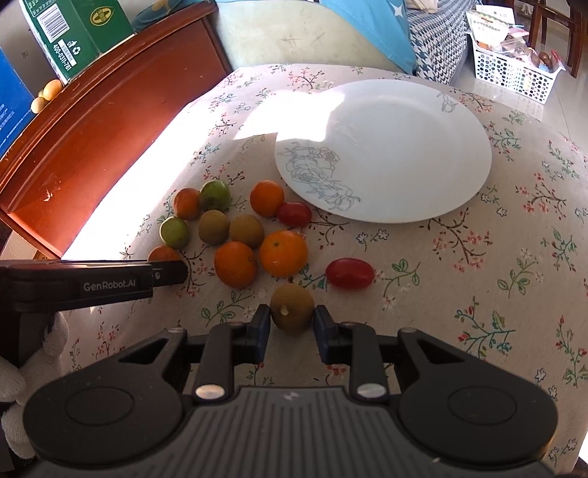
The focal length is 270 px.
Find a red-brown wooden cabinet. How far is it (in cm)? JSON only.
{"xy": [92, 139], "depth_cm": 29.1}
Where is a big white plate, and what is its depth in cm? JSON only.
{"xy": [386, 146], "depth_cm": 22.7}
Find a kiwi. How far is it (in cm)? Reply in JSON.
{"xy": [291, 307], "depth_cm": 14.0}
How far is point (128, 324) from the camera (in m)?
0.209
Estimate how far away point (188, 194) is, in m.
0.240
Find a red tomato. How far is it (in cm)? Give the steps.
Pixel: (294, 214)
Opposite edges: (276, 213), (311, 215)
Size in pixels = sqrt((311 - 276)**2 + (215 - 213)**2) = 35 px
Physical size ~ 2.8 cm
Distance from the camera = focal length * physical size / size in pixels = 270 * 2.8 / 35 = 21.6 cm
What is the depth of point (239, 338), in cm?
9.7
